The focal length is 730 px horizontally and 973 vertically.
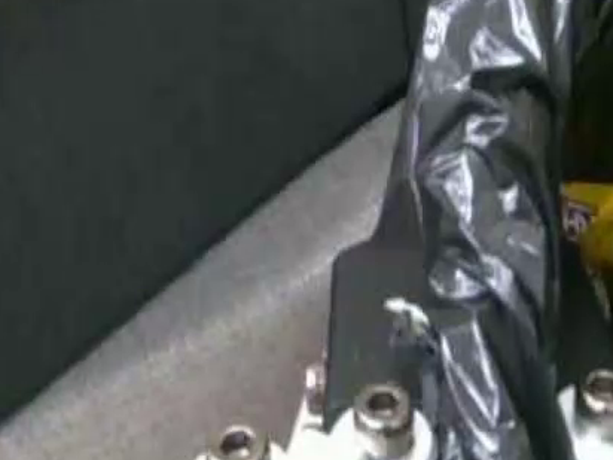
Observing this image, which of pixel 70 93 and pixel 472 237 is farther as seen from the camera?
pixel 70 93

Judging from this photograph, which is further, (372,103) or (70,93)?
(372,103)

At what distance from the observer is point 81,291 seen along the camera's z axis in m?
0.288

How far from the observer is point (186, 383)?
0.318 meters

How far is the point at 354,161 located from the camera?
1.054 ft

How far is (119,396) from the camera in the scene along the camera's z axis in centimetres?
31.0

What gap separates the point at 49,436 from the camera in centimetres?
30.5

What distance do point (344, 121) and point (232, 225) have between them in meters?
0.059

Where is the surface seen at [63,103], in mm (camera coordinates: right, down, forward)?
(-83, -32, 251)

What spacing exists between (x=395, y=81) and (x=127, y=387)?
6.00 inches

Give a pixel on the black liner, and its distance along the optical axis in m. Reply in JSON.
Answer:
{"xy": [494, 265], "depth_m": 0.106}

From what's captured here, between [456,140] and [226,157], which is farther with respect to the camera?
[226,157]

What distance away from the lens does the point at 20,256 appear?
26.8 centimetres

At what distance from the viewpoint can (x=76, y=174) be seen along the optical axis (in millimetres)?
265

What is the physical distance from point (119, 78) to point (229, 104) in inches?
1.79

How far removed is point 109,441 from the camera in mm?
316

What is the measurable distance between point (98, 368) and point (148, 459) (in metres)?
0.043

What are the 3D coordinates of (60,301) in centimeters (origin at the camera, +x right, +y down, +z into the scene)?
(-9.5, 2.1, 28.5)
